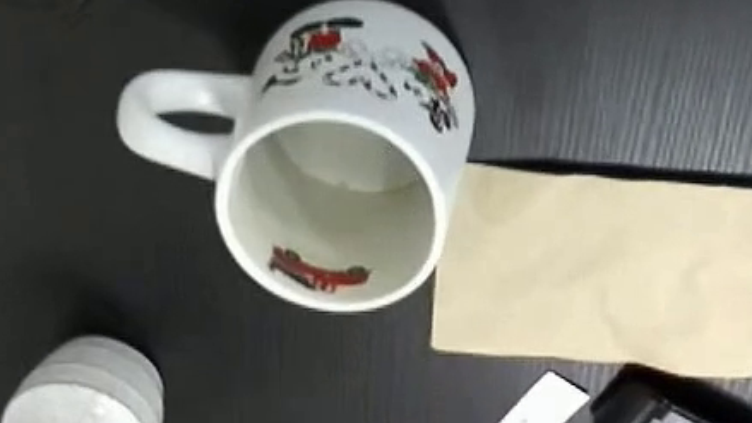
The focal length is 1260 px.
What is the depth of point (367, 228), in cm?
54.3
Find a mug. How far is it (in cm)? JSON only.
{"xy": [333, 163], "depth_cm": 57.3}
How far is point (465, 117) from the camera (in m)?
0.527
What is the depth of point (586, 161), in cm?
57.1
